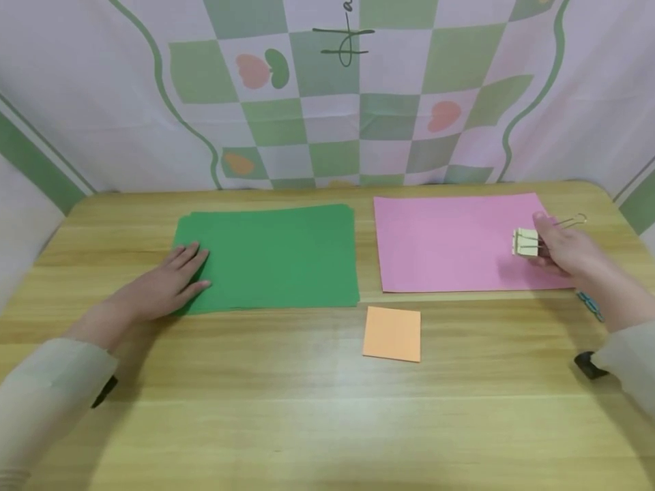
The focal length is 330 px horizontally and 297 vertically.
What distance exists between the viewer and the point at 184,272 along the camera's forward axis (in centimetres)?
49.1

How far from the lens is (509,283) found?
47.9 cm

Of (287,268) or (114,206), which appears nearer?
(287,268)

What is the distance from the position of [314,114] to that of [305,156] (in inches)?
3.64

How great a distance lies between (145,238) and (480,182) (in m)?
0.62

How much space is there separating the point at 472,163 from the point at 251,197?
1.373 feet

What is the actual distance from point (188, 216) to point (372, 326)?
1.310ft

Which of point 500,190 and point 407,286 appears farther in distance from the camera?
point 500,190

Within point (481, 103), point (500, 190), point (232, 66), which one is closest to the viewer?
point (232, 66)

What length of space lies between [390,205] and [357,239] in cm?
10.1

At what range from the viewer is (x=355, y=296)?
1.592 ft

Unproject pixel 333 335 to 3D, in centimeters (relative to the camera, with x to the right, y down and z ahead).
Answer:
(0.9, 13.9, 45.2)

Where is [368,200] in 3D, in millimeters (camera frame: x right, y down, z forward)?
(76, -92, 599)

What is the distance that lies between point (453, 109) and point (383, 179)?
0.18 meters

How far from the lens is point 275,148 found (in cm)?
54.9

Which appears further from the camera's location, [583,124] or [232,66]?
[583,124]

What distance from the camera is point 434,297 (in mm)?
469

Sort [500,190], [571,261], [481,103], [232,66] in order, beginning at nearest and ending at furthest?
[571,261] → [232,66] → [481,103] → [500,190]

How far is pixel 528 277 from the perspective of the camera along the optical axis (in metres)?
0.48

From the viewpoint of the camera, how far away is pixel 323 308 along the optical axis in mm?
477

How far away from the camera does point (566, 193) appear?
585mm

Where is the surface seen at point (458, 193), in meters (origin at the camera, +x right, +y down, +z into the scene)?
(0.246, -0.107, 0.598)

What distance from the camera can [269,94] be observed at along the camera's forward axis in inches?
17.95
